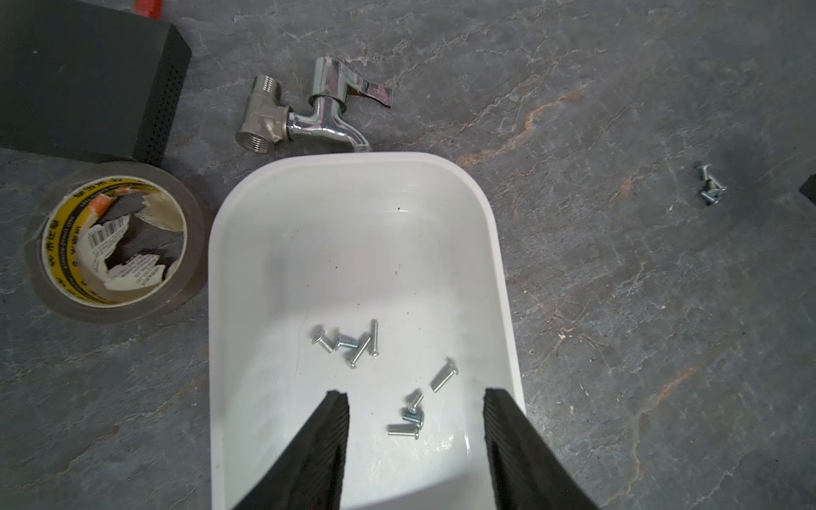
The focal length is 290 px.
(1) camera view, up or down, to get the fingers pointed at the chrome tap
Solution: up
(2) camera view, up or down, to get the fingers pointed at the black box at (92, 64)
Solution: up
(3) Lateral shift needed to align the end effector with the chrome tap?
Solution: 10.1 cm left
(4) From the fingertips, how far forward (along the gripper axis) is the small silvery screw at (449, 370)?
Solution: about 9.3 cm
(5) What's the remaining forward stroke to the black box?
Solution: about 16.0 cm
(6) The tape roll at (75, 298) within 46 cm of the fingers' ends? Yes or no?
Solution: yes
(7) Hey, is the hand aimed at the small silvery screw at (449, 370) to within about 4 cm? Yes or no?
Solution: no
